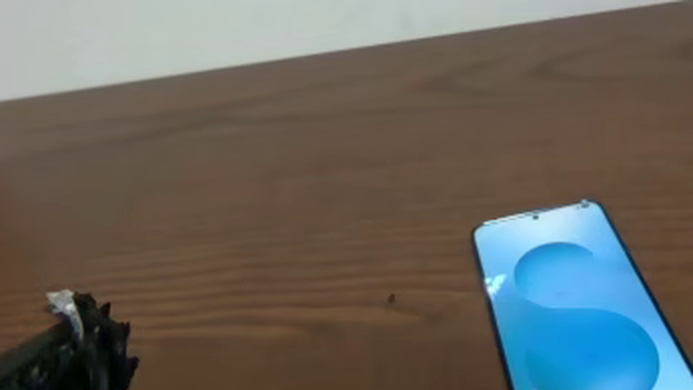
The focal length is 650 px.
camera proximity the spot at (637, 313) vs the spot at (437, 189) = the spot at (637, 313)
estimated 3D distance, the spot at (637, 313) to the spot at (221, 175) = 0.310 m
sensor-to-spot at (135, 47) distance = 0.657 m
